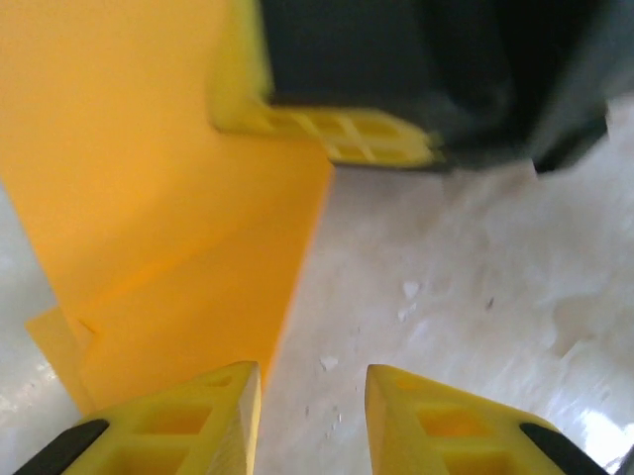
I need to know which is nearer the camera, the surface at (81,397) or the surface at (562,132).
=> the surface at (562,132)
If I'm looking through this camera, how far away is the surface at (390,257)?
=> 6.6 inches
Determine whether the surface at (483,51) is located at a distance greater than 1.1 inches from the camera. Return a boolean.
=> true
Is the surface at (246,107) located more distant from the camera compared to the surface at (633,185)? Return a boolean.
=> false
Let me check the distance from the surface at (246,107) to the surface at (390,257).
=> 4.0 inches
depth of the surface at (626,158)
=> 9.0 inches
